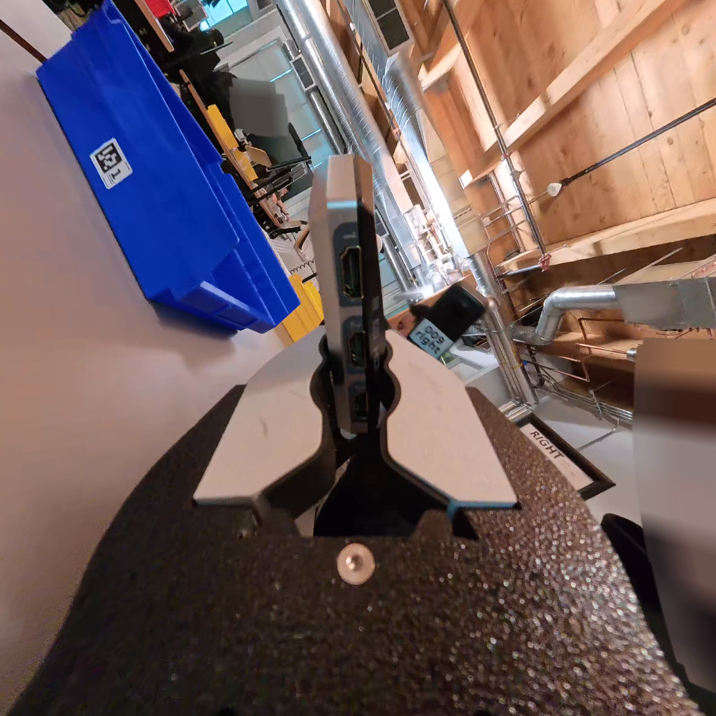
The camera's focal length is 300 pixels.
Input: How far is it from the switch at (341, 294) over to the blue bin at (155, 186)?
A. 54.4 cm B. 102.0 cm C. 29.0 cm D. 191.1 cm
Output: C.
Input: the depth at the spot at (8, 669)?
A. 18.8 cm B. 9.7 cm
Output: B.
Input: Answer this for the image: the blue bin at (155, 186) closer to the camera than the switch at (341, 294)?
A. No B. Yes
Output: A.
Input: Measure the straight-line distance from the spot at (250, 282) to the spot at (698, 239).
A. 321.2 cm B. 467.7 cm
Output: A.
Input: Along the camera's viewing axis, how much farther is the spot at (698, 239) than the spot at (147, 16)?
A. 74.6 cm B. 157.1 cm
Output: A.
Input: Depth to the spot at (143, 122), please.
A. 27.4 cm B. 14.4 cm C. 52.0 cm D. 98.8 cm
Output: A.
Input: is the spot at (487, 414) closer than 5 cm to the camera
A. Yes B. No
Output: B.
